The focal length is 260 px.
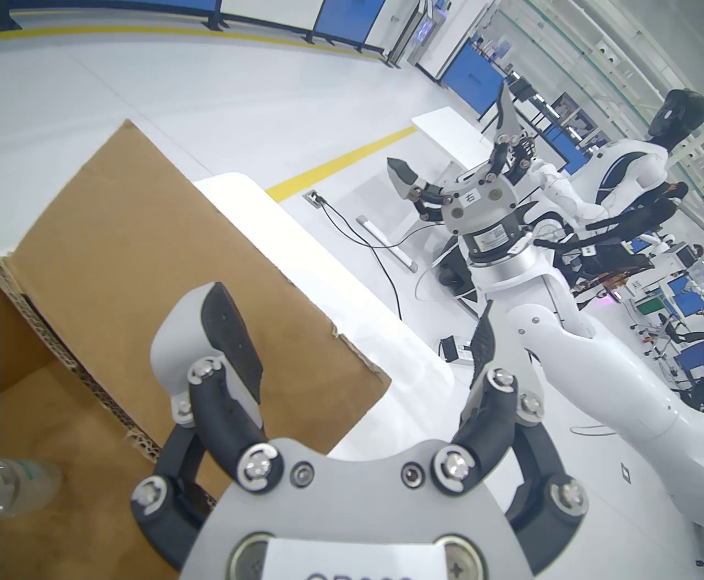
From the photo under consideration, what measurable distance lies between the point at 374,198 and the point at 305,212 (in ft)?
2.13

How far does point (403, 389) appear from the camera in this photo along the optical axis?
1.463 ft

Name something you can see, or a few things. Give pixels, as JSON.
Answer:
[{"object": "bottle", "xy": [23, 483]}]

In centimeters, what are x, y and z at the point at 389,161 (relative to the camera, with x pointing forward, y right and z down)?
(27.6, 3.4, -13.7)

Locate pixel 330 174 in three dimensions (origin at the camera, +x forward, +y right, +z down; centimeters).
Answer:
(178.1, -17.9, -79.7)

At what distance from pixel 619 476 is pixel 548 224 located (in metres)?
1.97

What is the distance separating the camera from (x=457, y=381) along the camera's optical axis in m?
1.30

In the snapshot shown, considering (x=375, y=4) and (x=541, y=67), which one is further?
(x=541, y=67)

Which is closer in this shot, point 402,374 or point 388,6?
point 402,374

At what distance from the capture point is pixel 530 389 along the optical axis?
3.38 inches

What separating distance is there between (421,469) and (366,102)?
11.298 feet

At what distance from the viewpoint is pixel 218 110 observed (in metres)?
1.52

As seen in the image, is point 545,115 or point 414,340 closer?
point 414,340

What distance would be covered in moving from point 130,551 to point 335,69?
3.80 meters

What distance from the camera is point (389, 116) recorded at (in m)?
2.93

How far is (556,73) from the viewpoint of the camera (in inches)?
180.47

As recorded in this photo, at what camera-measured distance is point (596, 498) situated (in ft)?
4.94

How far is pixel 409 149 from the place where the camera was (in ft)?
8.98
